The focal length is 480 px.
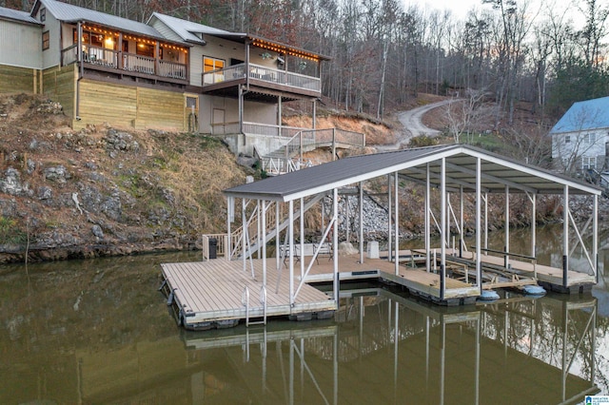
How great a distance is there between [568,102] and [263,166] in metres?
41.0

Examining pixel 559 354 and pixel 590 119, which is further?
pixel 590 119

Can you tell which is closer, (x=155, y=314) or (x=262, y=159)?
(x=155, y=314)

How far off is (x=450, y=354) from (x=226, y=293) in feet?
18.2

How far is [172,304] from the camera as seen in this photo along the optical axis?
12844 millimetres

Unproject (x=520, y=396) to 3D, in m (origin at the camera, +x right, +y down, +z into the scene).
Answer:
(3.49, 3.13, 7.80)

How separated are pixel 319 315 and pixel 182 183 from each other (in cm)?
1468

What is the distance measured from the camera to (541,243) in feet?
86.5

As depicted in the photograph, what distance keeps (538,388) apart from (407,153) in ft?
24.5

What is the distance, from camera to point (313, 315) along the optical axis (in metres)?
11.5

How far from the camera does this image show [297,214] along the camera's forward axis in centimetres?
1728

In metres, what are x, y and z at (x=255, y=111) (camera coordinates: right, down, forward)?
(-3.36, -6.24, 33.25)

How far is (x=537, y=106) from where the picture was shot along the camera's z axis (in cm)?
6284

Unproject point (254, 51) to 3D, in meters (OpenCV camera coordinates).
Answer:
(-3.41, -10.31, 33.12)

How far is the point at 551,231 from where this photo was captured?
3222 cm

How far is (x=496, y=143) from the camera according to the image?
4547cm

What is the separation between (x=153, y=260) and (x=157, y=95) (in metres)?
12.7

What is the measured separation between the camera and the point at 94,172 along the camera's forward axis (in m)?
22.3

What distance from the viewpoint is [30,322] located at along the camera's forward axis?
37.3ft

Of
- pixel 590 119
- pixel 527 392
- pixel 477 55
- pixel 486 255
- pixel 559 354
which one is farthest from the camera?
pixel 477 55

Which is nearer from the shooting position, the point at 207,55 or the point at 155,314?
the point at 155,314

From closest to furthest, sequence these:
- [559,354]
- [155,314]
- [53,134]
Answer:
[559,354]
[155,314]
[53,134]

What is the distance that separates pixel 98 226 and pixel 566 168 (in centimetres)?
3620
